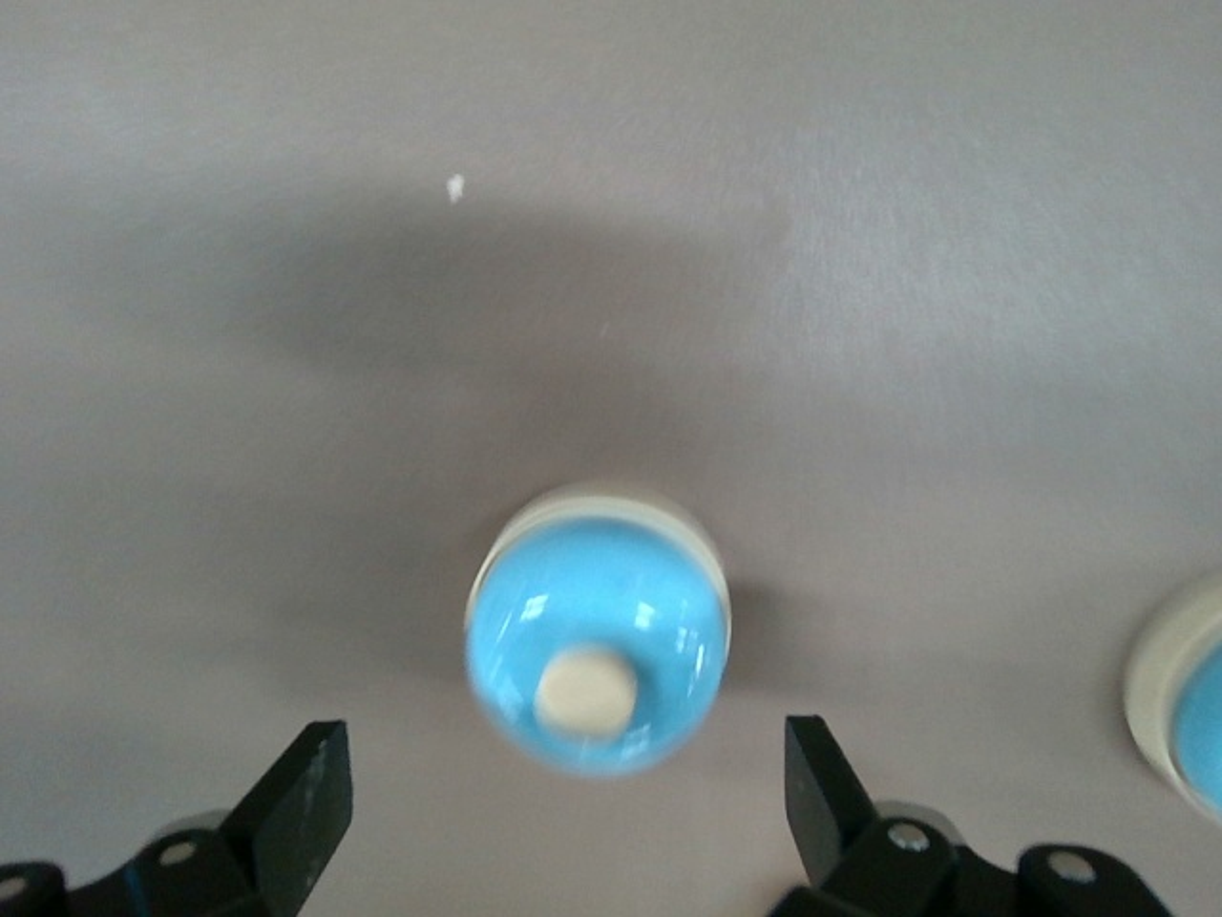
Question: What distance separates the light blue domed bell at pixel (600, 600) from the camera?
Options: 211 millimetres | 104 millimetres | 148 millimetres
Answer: 148 millimetres

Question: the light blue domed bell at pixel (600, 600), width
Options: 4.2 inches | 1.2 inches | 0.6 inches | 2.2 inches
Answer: 2.2 inches

